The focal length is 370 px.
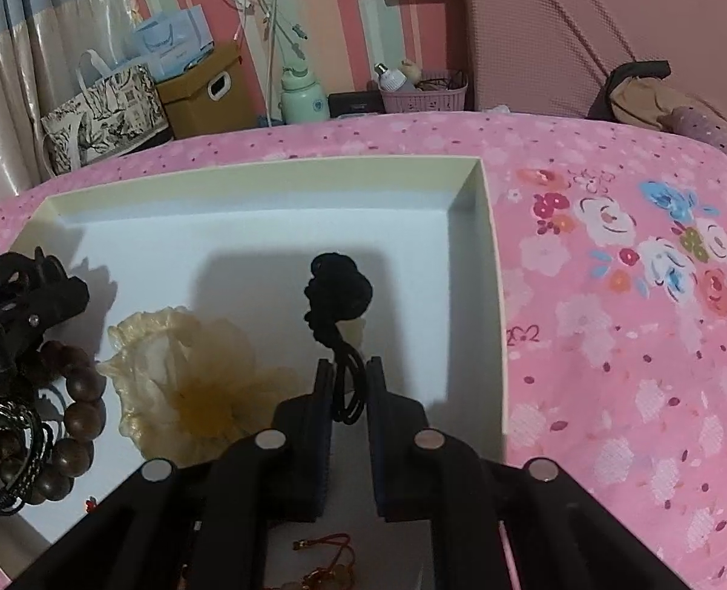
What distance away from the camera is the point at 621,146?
20.4cm

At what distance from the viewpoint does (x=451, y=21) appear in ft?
2.174

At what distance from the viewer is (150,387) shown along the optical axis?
0.386ft

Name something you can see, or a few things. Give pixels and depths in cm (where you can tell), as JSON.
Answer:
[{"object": "black knotted cord ornament", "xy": [336, 292]}, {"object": "green bottle", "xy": [304, 97], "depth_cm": 77.9}, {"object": "pink bedspread", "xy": [648, 357], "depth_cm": 11.7}, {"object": "small pink basket", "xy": [425, 97], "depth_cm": 72.5}, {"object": "wooden bead bracelet", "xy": [76, 405]}, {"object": "cardboard box", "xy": [207, 85], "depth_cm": 65.0}]

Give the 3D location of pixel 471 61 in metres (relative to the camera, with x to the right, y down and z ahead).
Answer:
(0.230, -0.475, 0.637)

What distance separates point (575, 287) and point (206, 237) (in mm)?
195

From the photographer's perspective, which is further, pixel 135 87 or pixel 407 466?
pixel 135 87

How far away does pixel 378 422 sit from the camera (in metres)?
0.090

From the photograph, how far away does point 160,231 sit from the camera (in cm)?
21.3

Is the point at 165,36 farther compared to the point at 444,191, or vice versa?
the point at 165,36

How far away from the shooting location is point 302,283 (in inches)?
6.84

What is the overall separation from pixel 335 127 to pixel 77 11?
83.8 cm

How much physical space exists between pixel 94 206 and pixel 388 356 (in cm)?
24.1

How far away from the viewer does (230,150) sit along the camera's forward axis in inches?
9.71

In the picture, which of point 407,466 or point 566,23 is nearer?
point 407,466

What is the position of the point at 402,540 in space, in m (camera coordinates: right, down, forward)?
(0.014, 0.083, 0.105)

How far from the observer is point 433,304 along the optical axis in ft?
0.520
